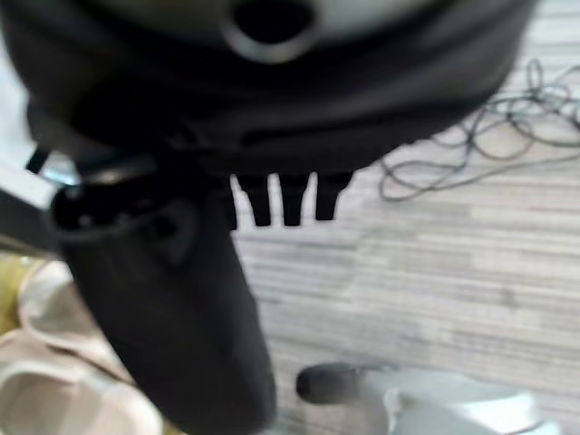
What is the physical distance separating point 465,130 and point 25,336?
0.76 m

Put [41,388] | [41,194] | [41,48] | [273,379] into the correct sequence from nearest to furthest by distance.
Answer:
[41,48], [273,379], [41,194], [41,388]

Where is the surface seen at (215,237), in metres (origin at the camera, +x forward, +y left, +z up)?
(0.060, 0.016, -0.003)

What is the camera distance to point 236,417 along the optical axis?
0.248 ft

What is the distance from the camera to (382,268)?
52.3 cm

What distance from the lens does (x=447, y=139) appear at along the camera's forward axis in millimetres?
575

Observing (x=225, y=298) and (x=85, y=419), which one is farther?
(x=85, y=419)

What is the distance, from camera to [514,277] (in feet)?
1.52

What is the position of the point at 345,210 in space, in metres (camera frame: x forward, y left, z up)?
(0.584, -0.122, 0.032)

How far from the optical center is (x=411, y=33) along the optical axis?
0.148 ft

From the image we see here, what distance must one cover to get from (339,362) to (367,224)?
0.27m

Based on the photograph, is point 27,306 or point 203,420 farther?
point 27,306

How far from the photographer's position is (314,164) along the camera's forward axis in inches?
2.61

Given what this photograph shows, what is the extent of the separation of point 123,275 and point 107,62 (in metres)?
0.04

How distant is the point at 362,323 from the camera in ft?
1.64

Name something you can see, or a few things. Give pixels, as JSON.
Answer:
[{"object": "pink slipper", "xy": [54, 380]}]

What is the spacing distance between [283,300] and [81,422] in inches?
13.93

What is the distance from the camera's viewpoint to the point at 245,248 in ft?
2.02
